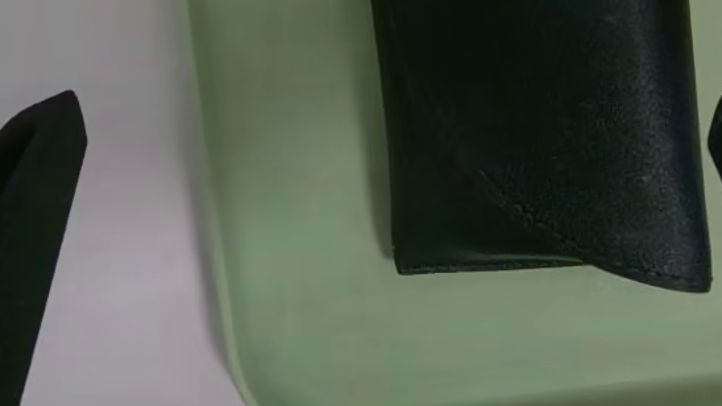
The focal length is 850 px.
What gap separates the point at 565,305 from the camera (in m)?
0.227

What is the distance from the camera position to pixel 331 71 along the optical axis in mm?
213

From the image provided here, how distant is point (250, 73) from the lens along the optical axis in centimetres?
21.2

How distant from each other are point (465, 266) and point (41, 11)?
0.125m

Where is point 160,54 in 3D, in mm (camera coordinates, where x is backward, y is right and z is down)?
(-212, -51, -38)

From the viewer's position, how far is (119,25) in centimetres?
21.1

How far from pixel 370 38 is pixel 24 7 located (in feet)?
0.289

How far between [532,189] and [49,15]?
12.7 cm

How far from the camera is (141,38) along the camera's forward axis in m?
0.211

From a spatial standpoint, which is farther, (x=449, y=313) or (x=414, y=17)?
(x=449, y=313)

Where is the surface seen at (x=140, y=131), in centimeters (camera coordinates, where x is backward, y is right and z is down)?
(-21.6, -5.7, -1.9)

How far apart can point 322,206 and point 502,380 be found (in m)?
0.067

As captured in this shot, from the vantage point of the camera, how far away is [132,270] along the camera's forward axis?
22.3 cm

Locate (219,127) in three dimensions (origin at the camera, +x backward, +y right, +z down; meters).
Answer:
(-0.215, -0.036, -0.019)

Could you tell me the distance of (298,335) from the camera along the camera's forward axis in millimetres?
226

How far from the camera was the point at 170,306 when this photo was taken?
226 mm

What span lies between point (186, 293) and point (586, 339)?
106mm

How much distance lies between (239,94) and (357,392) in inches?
3.33

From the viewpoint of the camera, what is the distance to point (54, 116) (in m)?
0.111
